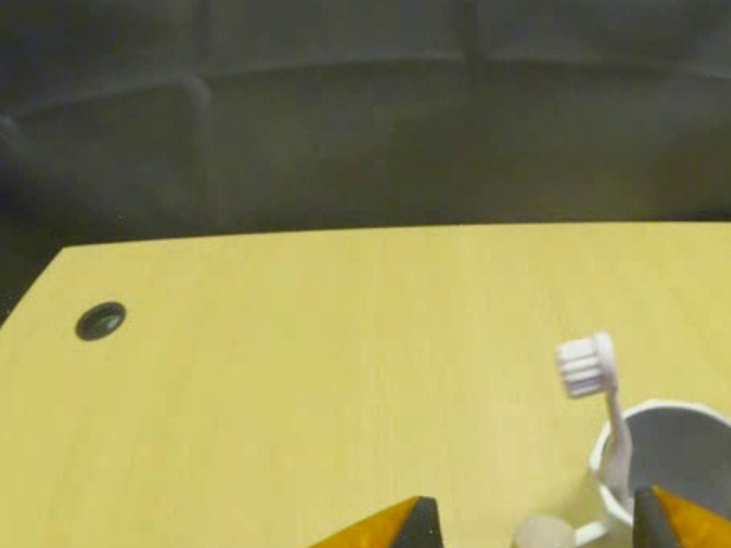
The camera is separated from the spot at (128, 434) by fourteen inches.
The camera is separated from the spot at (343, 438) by thirteen inches.
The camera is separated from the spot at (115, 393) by fifteen inches.
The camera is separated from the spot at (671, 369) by thirteen inches.
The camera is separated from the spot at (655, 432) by eight inches.
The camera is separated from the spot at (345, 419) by fourteen inches.
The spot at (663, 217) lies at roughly twenty-two inches from the camera.
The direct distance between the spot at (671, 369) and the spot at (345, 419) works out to ten inches.
